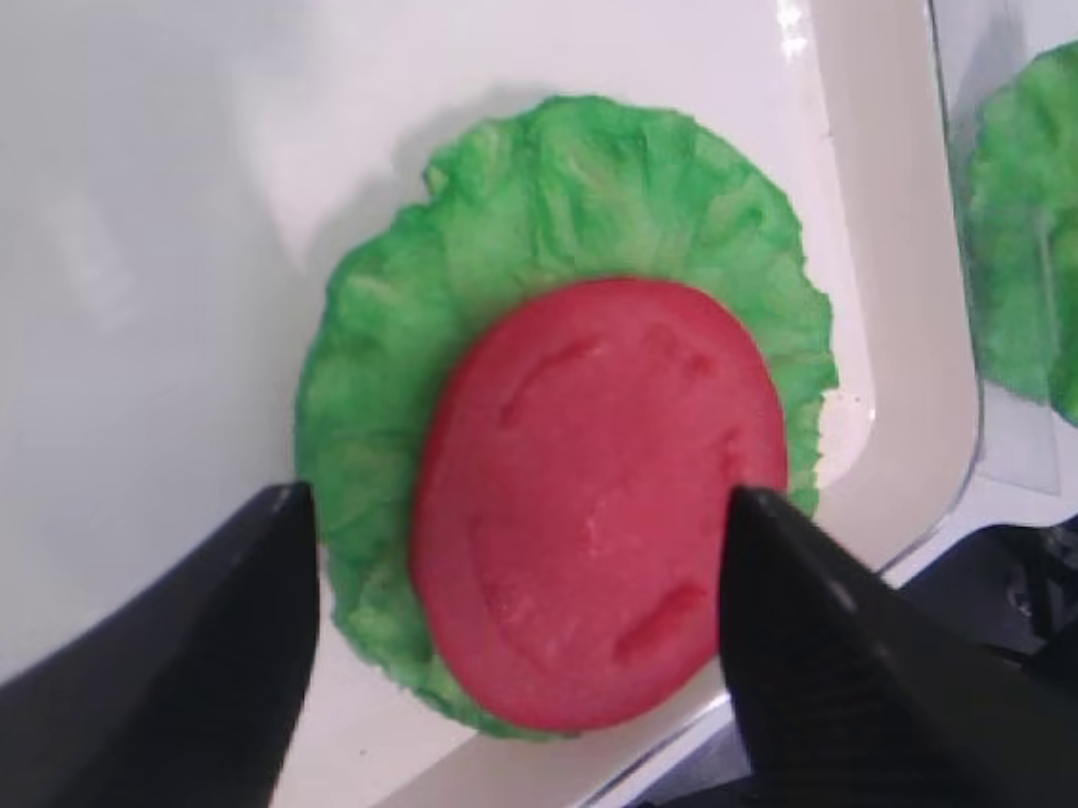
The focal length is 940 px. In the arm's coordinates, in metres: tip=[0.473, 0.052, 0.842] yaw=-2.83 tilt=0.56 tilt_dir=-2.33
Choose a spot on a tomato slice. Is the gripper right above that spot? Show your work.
Tomato slice: pixel (600, 424)
Going straight down, the gripper lands at: (438, 473)
Error right in the picture: about 0.027 m
Error up in the picture: about 0.005 m
Picture right, in the arm's axes = (cos(yaw), sin(yaw)) = (cos(-2.83), sin(-2.83)) = (-0.952, -0.307)
Picture up, in the arm's axes = (-sin(yaw), cos(yaw)) = (0.307, -0.952)
Move = error right * picture right + error up * picture up = 0.027 * (-0.952, -0.307) + 0.005 * (0.307, -0.952) = (-0.024, -0.013) m
New position = tip + move = (0.473, 0.052) + (-0.024, -0.013) = (0.449, 0.039) m
Length of the move = sqrt((-0.024)^2 + (-0.013)^2) = 0.027 m
Lined up (within 0.02 m)? 0.027 >= 0.02, so no
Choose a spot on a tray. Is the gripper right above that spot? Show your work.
Tray: pixel (732, 8)
Going straight down, the gripper lands at: (438, 473)
Error right in the picture: about 0.084 m
Error up in the picture: about 0.082 m
Picture right, in the arm's axes = (cos(yaw), sin(yaw)) = (cos(-2.83), sin(-2.83)) = (-0.952, -0.307)
Picture up, in the arm's axes = (-sin(yaw), cos(yaw)) = (0.307, -0.952)
Move = error right * picture right + error up * picture up = 0.084 * (-0.952, -0.307) + 0.082 * (0.307, -0.952) = (-0.055, -0.104) m
New position = tip + move = (0.473, 0.052) + (-0.055, -0.104) = (0.418, -0.052) m
Length of the move = sqrt((-0.055)^2 + (-0.104)^2) = 0.118 m
Lined up (within 0.02 m)? 0.118 >= 0.02, so no
